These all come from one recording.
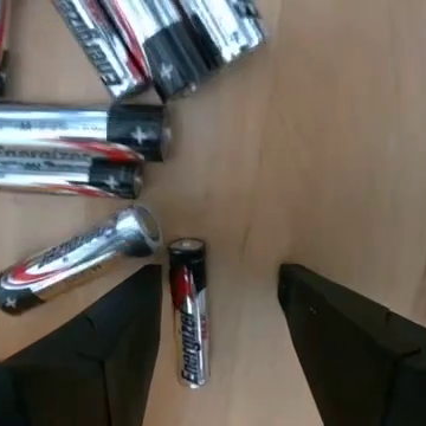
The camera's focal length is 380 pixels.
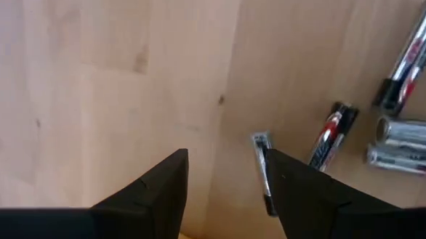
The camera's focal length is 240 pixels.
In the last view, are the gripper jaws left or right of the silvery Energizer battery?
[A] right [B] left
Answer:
[B]
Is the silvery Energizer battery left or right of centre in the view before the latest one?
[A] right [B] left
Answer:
[B]
